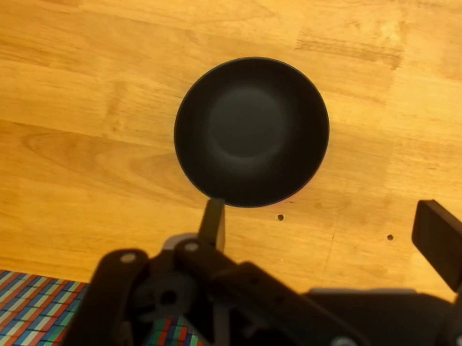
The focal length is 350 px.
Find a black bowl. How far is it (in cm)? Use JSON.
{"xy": [251, 129], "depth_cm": 46.3}
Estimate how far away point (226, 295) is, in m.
0.09
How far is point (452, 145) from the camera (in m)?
0.47
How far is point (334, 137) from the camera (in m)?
0.47
